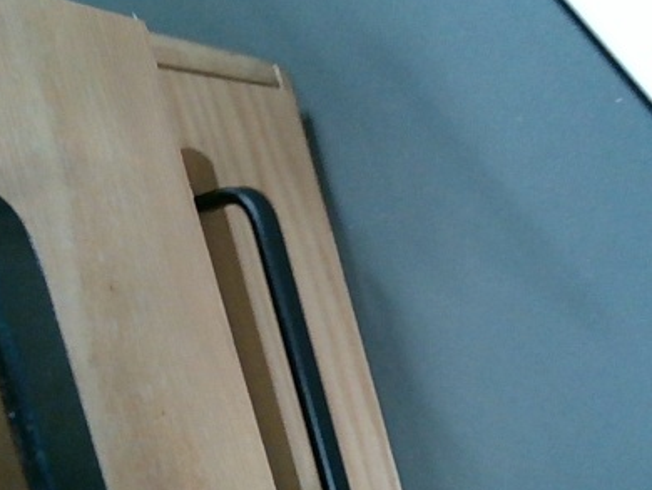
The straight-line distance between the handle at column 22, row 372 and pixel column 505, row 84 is 293 mm.
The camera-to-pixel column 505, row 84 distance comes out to 342 mm.
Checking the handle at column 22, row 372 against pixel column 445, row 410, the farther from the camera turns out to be pixel column 445, row 410.
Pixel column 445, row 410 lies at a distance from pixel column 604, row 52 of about 212 mm.
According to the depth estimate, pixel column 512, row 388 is 361 mm from the camera.
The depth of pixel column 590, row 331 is 338 mm.
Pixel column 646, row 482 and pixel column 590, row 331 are 85 mm apart.
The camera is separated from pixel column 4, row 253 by 117 mm.
